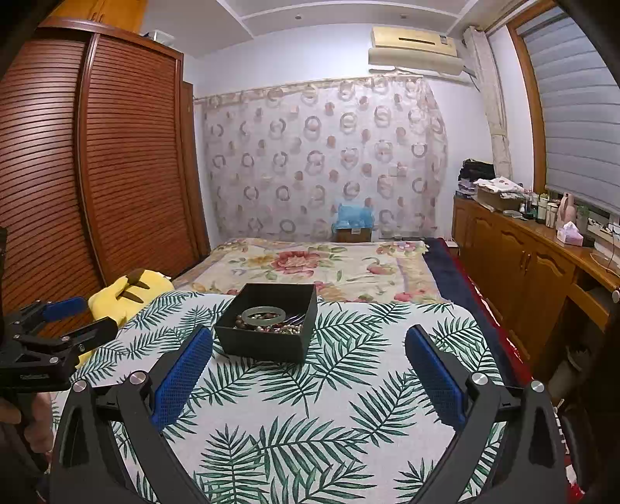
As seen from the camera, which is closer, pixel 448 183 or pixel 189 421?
pixel 189 421

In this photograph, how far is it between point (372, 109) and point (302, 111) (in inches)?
24.76

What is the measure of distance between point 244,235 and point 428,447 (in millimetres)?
2399

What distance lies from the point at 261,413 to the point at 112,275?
3.129ft

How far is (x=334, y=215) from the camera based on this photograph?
2.19 meters

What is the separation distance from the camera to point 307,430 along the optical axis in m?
0.21

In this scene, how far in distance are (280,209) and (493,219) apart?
6.007ft

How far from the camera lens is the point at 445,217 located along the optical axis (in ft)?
6.53

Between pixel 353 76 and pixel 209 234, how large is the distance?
211.3 centimetres

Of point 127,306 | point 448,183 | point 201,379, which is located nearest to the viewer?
point 201,379

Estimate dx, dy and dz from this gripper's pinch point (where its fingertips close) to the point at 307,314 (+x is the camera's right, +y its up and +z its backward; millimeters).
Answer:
(-3, -37, -197)

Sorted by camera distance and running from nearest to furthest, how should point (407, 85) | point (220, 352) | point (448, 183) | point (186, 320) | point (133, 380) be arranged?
1. point (133, 380)
2. point (220, 352)
3. point (186, 320)
4. point (407, 85)
5. point (448, 183)

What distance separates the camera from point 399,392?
9.61 inches

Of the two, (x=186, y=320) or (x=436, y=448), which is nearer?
(x=436, y=448)

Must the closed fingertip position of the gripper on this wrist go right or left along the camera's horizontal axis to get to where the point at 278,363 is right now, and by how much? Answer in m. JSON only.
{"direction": "left", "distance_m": 0.043}

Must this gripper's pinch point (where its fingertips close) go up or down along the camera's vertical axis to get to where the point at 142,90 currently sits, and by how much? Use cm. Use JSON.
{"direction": "up", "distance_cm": 91.4}

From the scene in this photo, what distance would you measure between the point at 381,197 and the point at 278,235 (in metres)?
1.04

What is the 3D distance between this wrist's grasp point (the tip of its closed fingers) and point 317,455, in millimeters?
169

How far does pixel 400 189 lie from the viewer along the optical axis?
196.8cm

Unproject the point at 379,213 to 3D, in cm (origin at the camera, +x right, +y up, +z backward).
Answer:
(65.3, 44.4, -209.7)

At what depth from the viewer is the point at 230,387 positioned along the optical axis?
274mm

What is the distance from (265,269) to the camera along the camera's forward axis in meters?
1.27

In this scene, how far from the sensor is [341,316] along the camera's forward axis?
39.7 centimetres

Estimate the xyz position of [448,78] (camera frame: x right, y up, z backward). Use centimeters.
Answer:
(131.3, 171.4, -144.2)

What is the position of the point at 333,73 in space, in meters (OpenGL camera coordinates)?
(0.226, 1.703, -1.651)

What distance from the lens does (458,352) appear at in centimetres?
28.1
